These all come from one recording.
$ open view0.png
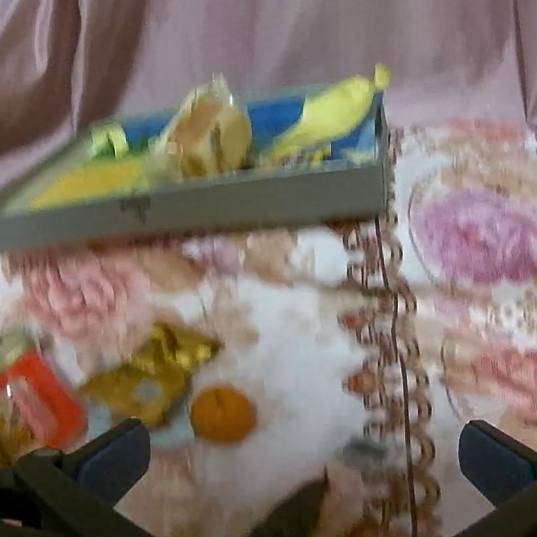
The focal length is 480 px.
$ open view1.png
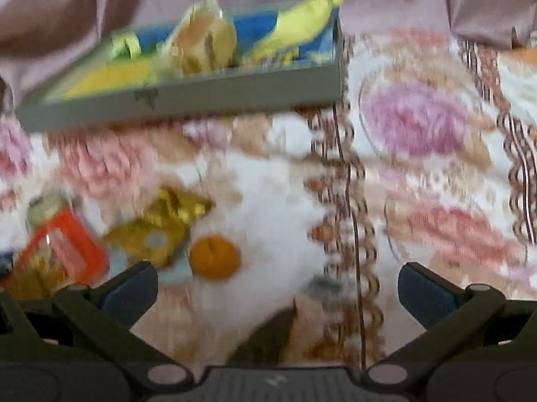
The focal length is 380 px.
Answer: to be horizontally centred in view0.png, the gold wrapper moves right.
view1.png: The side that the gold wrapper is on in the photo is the left.
